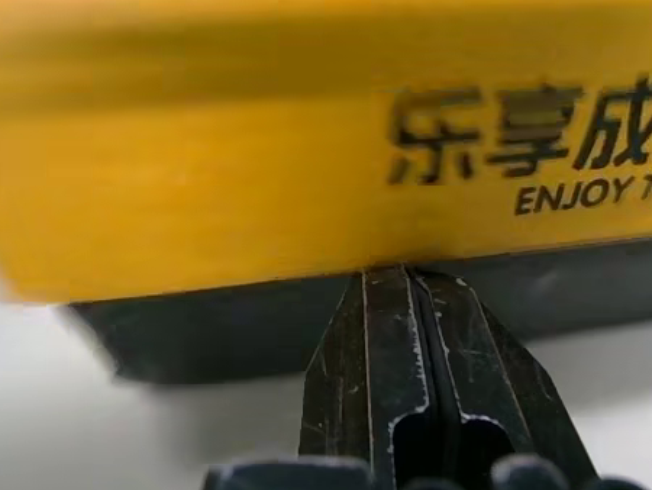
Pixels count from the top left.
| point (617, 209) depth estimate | 8.3 cm. |
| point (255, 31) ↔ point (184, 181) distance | 2.3 cm. |
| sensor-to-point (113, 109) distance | 8.3 cm. |
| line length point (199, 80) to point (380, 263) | 3.7 cm. |
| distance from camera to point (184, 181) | 8.0 cm. |
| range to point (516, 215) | 8.2 cm. |
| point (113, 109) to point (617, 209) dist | 7.5 cm. |
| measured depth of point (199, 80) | 8.1 cm. |
